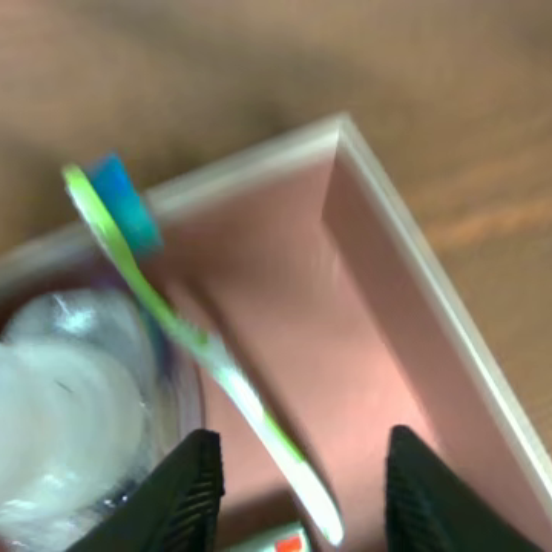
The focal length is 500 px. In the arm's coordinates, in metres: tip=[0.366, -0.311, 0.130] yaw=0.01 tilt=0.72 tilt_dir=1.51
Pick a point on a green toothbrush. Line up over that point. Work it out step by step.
Green toothbrush: at (298, 480)
Spot straight below the gripper: (268, 427)
Offset right in the picture ≈ 0.015 m
Offset up in the picture ≈ -0.023 m
Picture right, in the arm's axes = (cos(yaw), sin(yaw)) = (cos(0.01), sin(0.01)) = (1.000, 0.010)
Picture up, in the arm's axes = (-sin(yaw), cos(yaw)) = (-0.010, 1.000)
Move = offset right · picture right + offset up · picture up = 0.015 · (1.000, 0.010) + (-0.023) · (-0.010, 1.000) = (0.015, -0.023) m
Target = tip + move = (0.366, -0.311) + (0.015, -0.023) = (0.381, -0.334) m
Distance to move = √(0.015² + (-0.023)²) = 0.027 m
Already lined up (within 0.02 m)? 0.027 ≥ 0.02, so no
